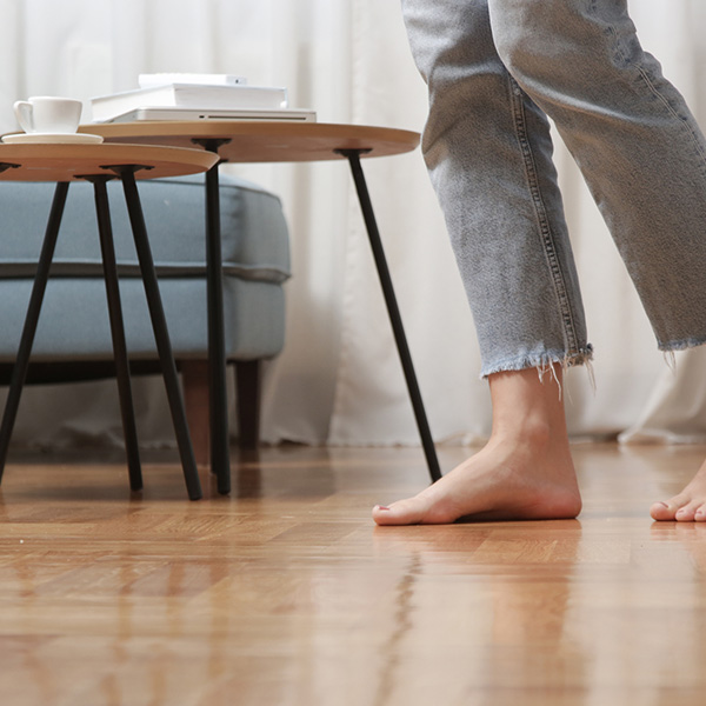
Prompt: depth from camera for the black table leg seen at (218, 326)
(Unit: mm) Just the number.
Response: 2450

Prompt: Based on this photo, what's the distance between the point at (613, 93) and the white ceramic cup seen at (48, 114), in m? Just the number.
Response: 0.741

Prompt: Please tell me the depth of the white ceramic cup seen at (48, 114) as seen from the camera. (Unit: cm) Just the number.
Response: 225.0

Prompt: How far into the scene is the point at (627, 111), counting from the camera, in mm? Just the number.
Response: 1996

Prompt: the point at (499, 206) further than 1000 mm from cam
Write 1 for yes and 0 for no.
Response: 1

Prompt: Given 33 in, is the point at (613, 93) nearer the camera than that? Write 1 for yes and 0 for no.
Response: 0

